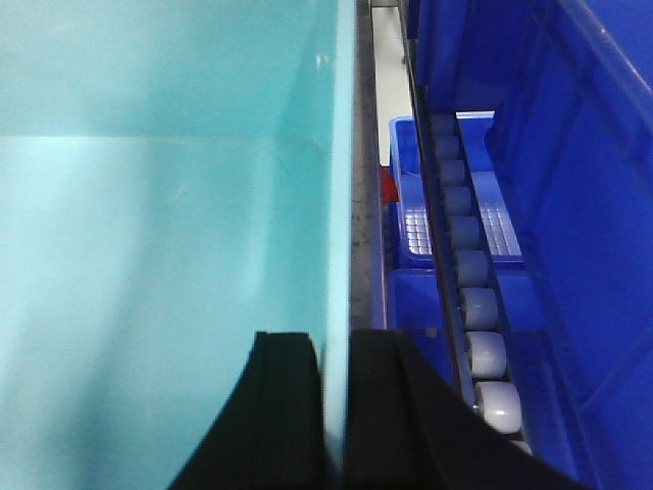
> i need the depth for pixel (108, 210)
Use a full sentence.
The camera sees pixel (108, 210) at a depth of 9 inches.
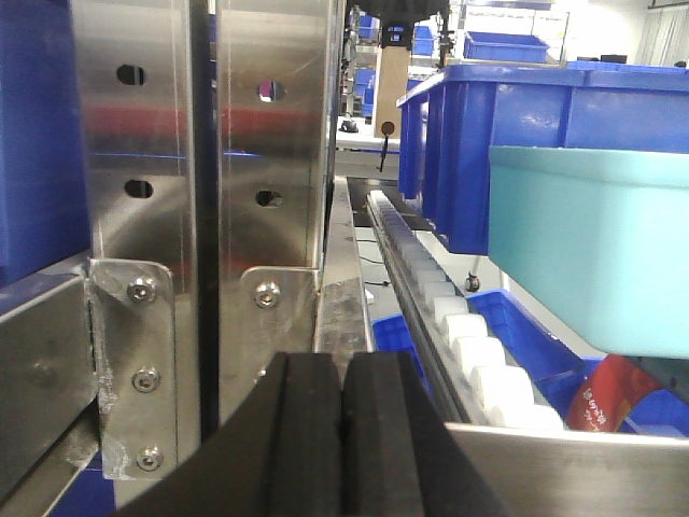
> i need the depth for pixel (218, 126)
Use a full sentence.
The camera sees pixel (218, 126) at a depth of 9 inches.
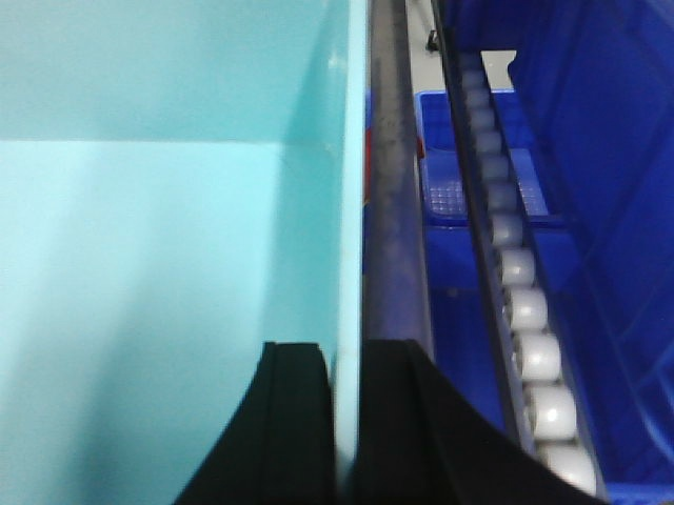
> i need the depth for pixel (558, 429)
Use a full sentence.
The camera sees pixel (558, 429) at a depth of 12 inches.
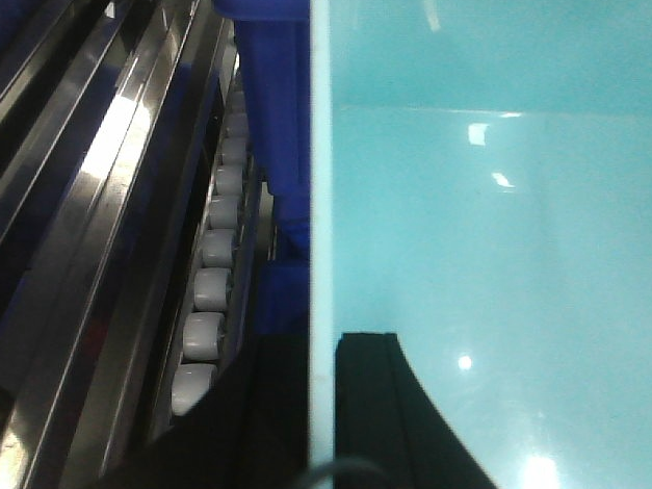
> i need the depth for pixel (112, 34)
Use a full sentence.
The camera sees pixel (112, 34) at a depth of 20 inches.
